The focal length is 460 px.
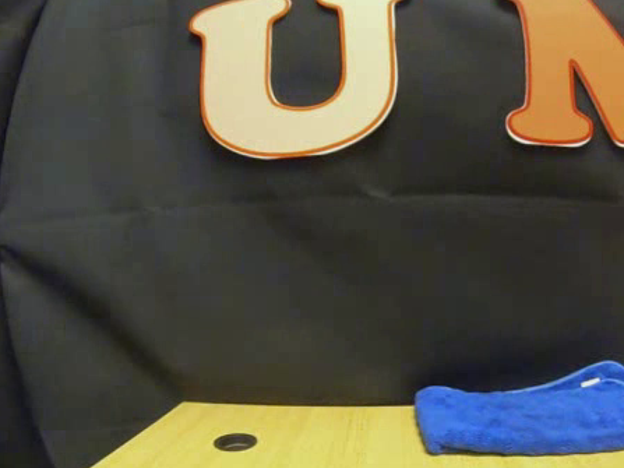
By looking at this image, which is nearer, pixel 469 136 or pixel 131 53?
pixel 469 136

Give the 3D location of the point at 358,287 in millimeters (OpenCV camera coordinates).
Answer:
(62, 81, 599)

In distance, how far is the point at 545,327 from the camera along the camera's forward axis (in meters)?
0.558

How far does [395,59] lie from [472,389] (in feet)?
1.796

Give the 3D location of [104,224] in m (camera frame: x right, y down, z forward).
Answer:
(-0.316, -0.029, 0.632)

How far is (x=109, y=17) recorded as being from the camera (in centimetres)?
63.9

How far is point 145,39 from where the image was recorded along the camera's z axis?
0.637 meters

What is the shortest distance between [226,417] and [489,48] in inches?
28.03

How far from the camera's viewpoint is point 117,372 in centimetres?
63.4

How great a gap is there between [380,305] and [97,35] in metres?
0.695

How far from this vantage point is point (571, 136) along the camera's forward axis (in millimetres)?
519

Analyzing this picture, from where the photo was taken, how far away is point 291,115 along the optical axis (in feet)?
1.991

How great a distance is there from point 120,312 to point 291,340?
27.0 cm

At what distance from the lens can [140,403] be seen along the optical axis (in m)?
0.638

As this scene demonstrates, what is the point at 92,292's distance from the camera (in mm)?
627

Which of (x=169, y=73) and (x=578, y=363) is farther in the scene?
(x=169, y=73)
